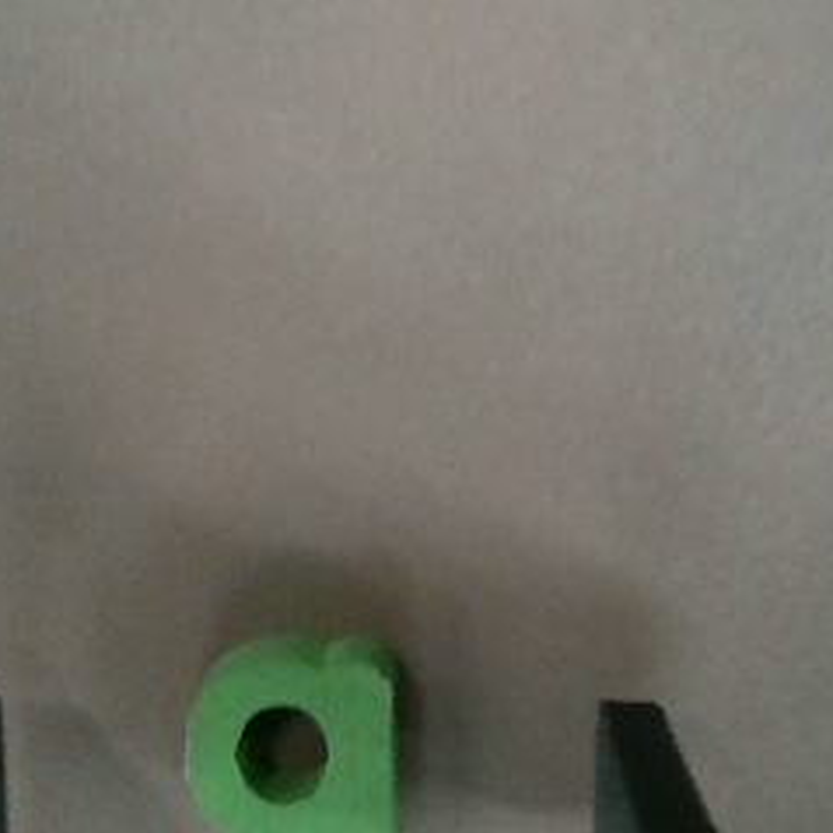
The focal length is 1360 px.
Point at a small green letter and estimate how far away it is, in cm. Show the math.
Pixel: (281, 698)
Edge pixels: (190, 782), (397, 782)
Span in the image = 397 - 190 = 207 px
Real span: about 2.3 cm
Depth = focal length * real span / span in the image = 1360 * 2.3 / 207 = 15.1 cm
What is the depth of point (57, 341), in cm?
15.5
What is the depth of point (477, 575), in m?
0.157
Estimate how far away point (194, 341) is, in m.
0.155
